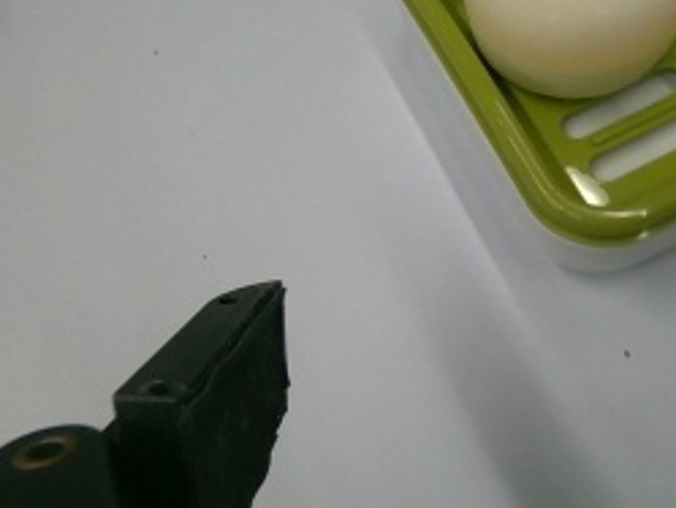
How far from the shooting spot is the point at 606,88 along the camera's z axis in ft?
0.56

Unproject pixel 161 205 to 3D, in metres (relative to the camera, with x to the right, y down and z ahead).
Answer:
(-0.062, -0.017, 0.223)

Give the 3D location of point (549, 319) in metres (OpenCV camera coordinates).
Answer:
(0.062, 0.019, 0.165)

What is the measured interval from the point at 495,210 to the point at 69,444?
0.14m

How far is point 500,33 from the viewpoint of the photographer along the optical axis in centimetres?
16.7

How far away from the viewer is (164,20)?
26.0 centimetres

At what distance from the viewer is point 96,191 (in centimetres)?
23.5

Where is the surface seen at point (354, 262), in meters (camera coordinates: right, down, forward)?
(0.006, 0.003, 0.191)

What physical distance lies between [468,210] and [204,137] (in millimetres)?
104

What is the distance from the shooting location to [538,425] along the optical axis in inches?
6.09

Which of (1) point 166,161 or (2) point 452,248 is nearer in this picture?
(2) point 452,248

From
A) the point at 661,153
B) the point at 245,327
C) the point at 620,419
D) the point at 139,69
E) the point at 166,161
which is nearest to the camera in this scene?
the point at 245,327

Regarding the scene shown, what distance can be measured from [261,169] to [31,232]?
91 millimetres

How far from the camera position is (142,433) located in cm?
6.8

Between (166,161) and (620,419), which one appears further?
(166,161)

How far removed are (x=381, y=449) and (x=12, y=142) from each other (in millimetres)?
195

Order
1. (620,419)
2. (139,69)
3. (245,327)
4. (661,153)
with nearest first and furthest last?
(245,327)
(620,419)
(661,153)
(139,69)

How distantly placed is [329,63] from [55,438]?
0.593 feet

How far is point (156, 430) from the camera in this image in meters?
0.07

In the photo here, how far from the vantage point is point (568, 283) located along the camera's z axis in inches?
6.56

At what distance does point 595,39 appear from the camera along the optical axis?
6.11 inches

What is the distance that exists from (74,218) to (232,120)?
6.8cm
